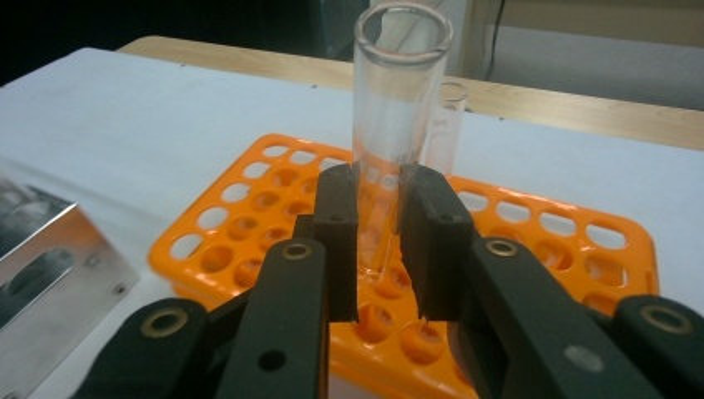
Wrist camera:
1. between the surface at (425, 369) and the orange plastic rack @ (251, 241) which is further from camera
The orange plastic rack @ (251, 241)
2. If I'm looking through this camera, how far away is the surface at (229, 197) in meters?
0.226 m
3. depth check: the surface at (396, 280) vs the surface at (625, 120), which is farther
The surface at (625, 120)
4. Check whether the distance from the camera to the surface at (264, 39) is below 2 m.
Yes
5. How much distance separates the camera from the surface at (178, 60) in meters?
0.522 m
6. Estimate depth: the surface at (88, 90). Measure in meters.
0.441 m
